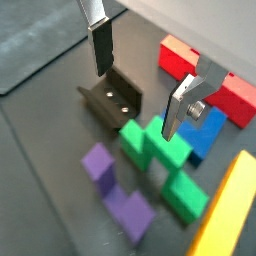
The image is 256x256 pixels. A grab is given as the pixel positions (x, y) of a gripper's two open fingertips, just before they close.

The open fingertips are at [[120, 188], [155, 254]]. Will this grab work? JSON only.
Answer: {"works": true}

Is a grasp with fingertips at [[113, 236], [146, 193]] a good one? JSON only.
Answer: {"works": true}

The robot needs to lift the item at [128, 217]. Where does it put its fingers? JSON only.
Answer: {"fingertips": [[120, 243], [149, 201]]}

